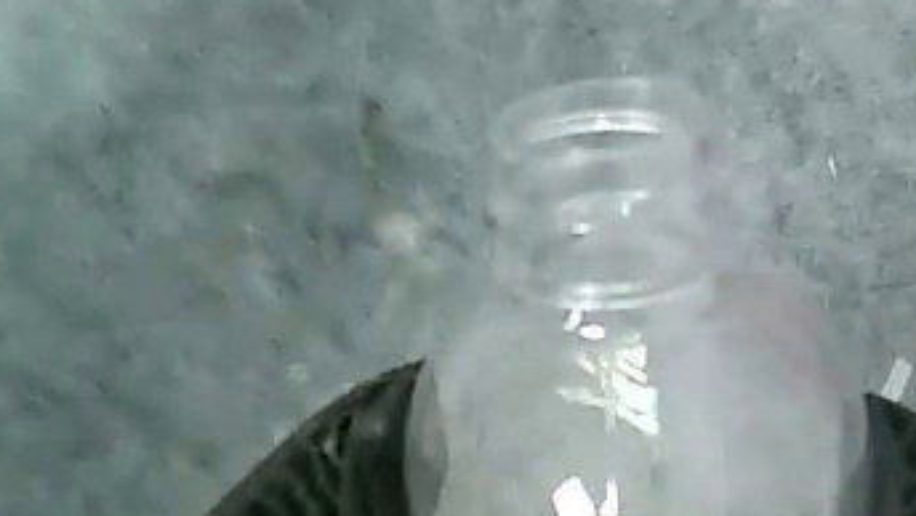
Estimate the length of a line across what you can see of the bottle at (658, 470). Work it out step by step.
True span ≈ 4.5 cm
Edge pixels: (408, 470), (856, 470)
Span in the image = 856 - 408 = 448 px
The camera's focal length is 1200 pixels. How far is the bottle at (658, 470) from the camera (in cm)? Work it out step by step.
Depth = focal length × true span / span in the image = 1200 × 4.5 / 448 = 12.1 cm
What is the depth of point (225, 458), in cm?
21.1
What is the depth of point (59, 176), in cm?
20.5
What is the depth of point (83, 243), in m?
0.206
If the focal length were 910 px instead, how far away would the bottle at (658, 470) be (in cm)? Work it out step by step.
Depth = focal length × true span / span in the image = 910 × 4.5 / 448 = 9.1 cm
